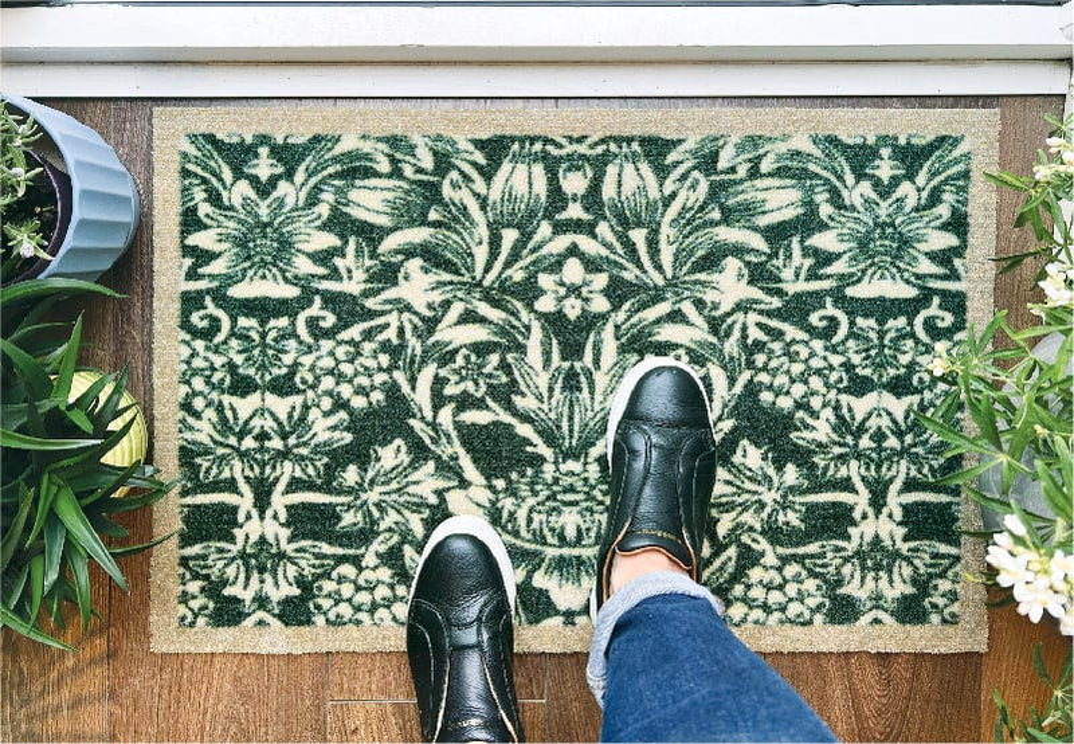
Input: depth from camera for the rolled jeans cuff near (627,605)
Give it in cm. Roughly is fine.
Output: It's about 88 cm away.
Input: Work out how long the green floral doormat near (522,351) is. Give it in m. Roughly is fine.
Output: About 0.78 m, I think.
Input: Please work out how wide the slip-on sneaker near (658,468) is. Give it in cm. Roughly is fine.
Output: Around 10 cm, I'd say.
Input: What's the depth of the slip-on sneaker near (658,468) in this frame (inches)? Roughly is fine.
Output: The depth is 38 in.
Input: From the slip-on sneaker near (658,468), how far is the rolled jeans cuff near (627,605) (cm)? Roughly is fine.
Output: Approximately 14 cm.
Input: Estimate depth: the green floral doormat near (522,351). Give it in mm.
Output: The green floral doormat near (522,351) sits about 964 mm away.
